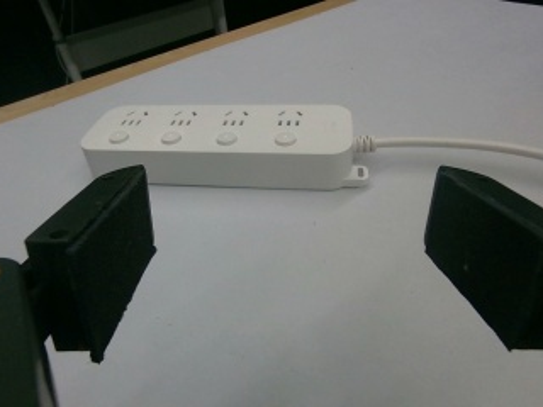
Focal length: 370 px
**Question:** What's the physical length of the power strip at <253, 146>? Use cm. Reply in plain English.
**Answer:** Measured end to end, the power strip at <253, 146> is approximately 19.2 cm.

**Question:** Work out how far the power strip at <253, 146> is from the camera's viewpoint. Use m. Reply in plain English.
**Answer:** The z-distance from the camera to the power strip at <253, 146> is 0.253 m.

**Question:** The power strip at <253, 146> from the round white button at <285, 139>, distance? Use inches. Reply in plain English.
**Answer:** The distance of the power strip at <253, 146> from the round white button at <285, 139> is about 0.9 in.

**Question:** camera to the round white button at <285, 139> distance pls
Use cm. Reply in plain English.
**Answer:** Along the camera's viewing axis, the round white button at <285, 139> is 25.2 cm out.

